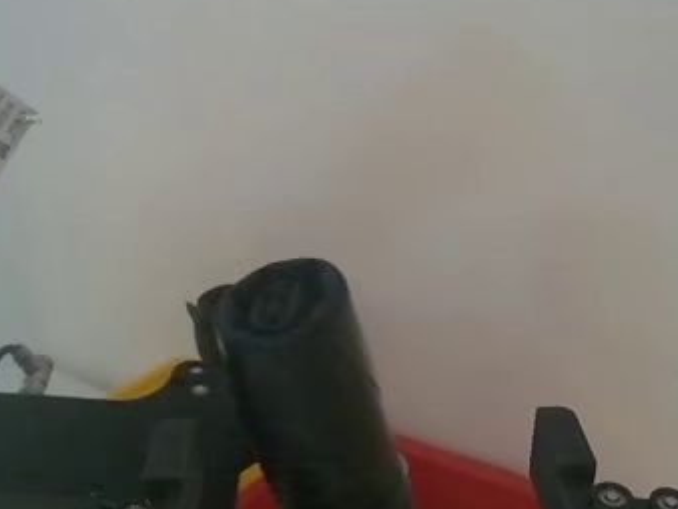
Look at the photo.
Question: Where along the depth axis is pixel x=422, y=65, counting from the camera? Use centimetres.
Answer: 44.2 cm

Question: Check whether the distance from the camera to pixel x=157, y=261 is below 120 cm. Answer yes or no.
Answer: Yes

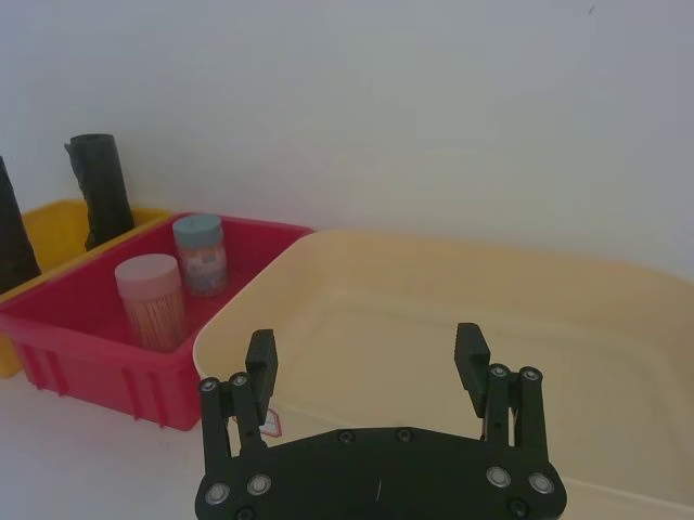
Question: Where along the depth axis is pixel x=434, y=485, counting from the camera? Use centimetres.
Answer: 10.1 cm

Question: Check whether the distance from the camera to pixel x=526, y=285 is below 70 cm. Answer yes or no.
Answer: Yes

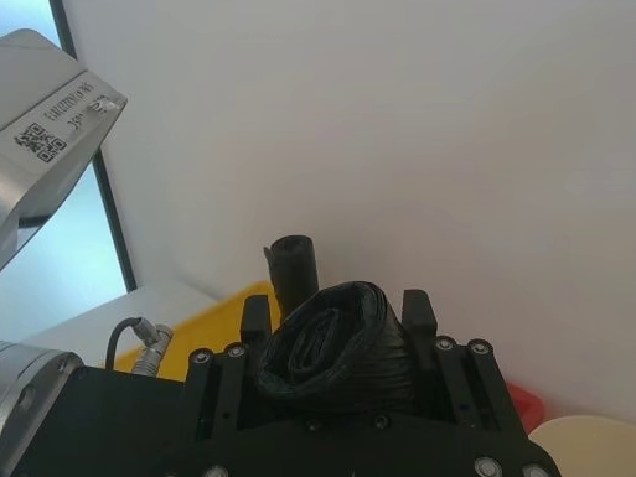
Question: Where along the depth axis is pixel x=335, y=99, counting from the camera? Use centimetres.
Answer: 44.1 cm

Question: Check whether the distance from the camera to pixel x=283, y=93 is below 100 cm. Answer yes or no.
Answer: Yes

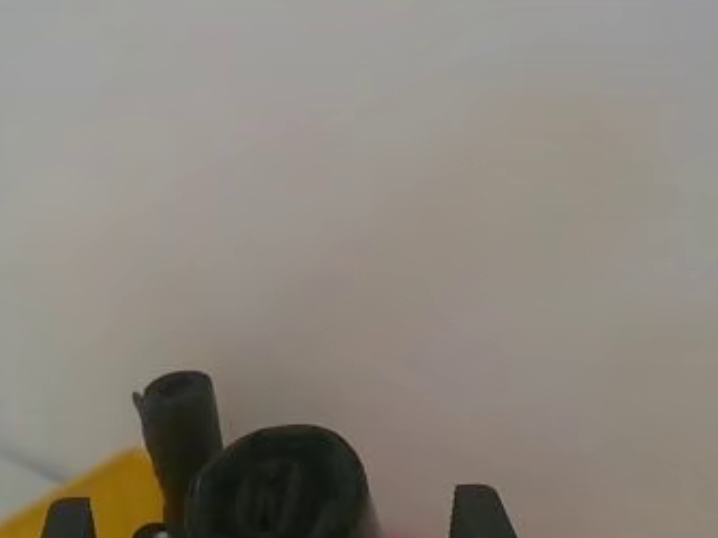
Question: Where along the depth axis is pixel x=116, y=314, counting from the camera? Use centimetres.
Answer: 59.7 cm

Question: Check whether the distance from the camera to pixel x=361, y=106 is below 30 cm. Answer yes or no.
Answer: No

